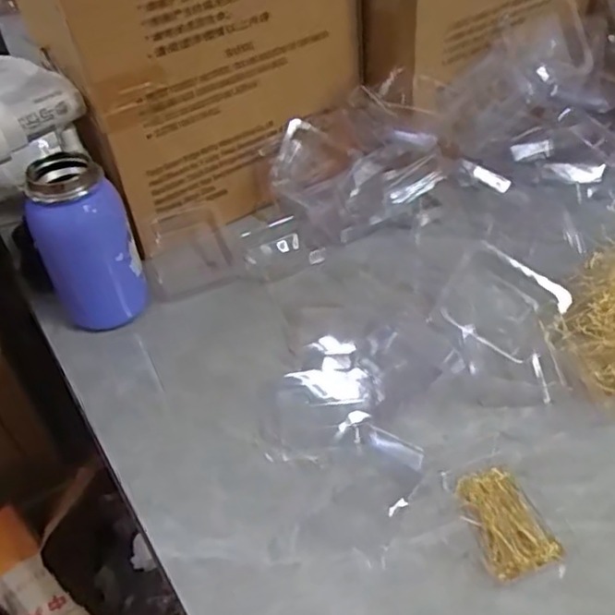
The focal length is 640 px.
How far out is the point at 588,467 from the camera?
43.2cm

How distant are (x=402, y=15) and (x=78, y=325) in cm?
41.6

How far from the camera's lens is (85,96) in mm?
527

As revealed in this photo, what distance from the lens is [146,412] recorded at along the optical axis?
499 millimetres

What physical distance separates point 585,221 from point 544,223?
0.038 metres

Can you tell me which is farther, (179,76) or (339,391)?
(179,76)

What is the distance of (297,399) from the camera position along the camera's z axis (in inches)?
19.34

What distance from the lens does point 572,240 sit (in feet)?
2.037

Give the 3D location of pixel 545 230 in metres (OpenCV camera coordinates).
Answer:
(0.234, -0.076, 0.628)

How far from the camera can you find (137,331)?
0.563m

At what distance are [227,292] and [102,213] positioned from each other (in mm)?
136

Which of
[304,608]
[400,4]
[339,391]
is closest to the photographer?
[304,608]

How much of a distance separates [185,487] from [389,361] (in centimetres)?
18.2

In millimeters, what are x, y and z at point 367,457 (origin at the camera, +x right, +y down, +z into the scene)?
(42, 105, 448)

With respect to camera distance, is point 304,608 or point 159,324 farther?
point 159,324

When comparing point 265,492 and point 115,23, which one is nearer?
point 265,492

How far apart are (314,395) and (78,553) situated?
1.620 feet

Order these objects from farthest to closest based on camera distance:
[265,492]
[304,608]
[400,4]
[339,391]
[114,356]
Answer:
[400,4], [114,356], [339,391], [265,492], [304,608]

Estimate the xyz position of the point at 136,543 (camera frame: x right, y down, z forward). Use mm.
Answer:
(-200, 275, 746)

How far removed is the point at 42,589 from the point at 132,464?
32.7cm

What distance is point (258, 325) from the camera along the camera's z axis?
0.554 meters

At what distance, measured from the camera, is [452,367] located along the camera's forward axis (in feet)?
1.616

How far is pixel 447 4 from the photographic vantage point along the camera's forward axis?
23.95 inches
